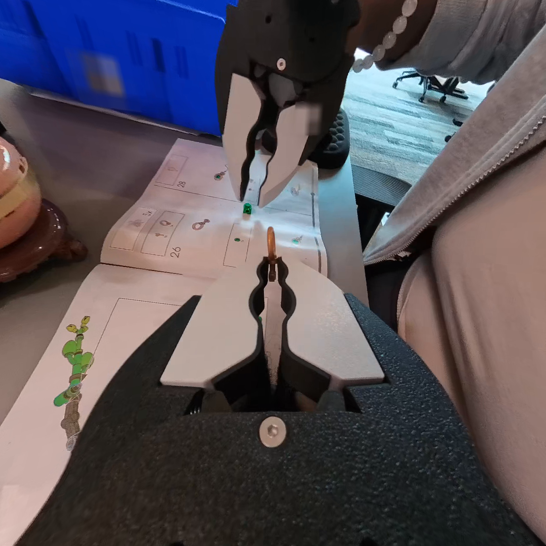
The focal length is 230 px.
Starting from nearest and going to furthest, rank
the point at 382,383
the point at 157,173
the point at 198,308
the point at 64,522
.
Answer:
the point at 64,522
the point at 382,383
the point at 198,308
the point at 157,173

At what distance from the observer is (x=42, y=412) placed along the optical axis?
0.12 metres

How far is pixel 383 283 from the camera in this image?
10.63 inches

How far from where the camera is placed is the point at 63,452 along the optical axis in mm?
113

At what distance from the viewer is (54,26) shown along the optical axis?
21.6 cm

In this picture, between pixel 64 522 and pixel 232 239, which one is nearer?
pixel 64 522

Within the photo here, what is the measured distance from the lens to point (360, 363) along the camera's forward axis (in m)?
0.07

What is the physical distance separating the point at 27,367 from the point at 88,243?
0.303 feet

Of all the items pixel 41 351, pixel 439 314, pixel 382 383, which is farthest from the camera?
pixel 439 314

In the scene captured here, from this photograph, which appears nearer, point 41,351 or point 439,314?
point 41,351

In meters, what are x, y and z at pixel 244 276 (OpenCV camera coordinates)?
(-0.013, 0.002, 0.107)

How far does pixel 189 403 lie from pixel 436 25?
334 millimetres

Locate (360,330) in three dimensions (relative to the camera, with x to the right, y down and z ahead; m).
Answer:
(0.030, 0.020, 0.079)

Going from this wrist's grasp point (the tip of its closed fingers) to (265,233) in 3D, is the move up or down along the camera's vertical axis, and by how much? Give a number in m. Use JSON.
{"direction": "up", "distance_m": 0.029}

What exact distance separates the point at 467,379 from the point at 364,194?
0.31 m

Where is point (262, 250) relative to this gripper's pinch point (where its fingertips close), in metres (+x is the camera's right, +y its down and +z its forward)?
(-0.009, -0.011, 0.061)

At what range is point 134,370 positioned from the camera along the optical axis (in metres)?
0.07

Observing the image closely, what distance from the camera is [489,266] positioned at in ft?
0.55

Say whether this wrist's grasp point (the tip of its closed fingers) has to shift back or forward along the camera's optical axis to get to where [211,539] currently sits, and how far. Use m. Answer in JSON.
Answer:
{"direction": "back", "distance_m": 0.107}

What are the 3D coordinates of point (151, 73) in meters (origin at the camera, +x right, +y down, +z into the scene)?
(-0.127, -0.207, 0.238)

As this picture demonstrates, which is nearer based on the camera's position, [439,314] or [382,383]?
[382,383]

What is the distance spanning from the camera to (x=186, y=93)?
25.1cm

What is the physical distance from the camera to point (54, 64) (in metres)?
0.24

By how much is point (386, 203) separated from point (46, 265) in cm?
44.0

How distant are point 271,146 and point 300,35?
156 millimetres

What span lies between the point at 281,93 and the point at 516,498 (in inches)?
12.02

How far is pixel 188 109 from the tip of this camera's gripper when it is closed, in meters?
0.24
